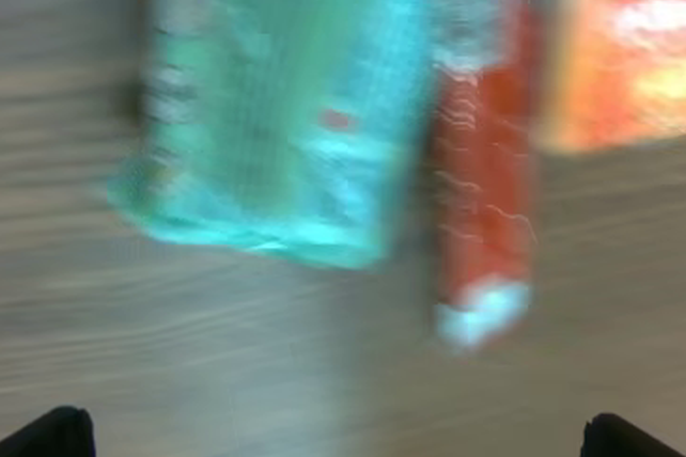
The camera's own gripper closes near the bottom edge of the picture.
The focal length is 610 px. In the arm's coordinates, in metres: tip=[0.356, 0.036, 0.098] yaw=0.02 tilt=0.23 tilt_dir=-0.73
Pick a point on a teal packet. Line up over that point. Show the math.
Teal packet: at (286, 70)
Where the gripper would land: (294, 193)
Gap right in the picture ≈ 0.000 m
Gap up in the picture ≈ 0.033 m
Picture right, in the arm's axes = (cos(yaw), sin(yaw)) = (cos(0.02), sin(0.02)) = (1.000, 0.020)
Picture up, in the arm's axes = (-sin(yaw), cos(yaw)) = (-0.020, 1.000)
Move = gap right × picture right + gap up × picture up = 0.000 × (1.000, 0.020) + 0.033 × (-0.020, 1.000) = (-0.001, 0.033) m
New position = tip + move = (0.356, 0.036) + (-0.001, 0.033) = (0.355, 0.069) m
Length of the move = √((-0.001)² + 0.033²) = 0.033 m
Lined up before moving (within 0.02 m)? 0.033 ≥ 0.02, so no
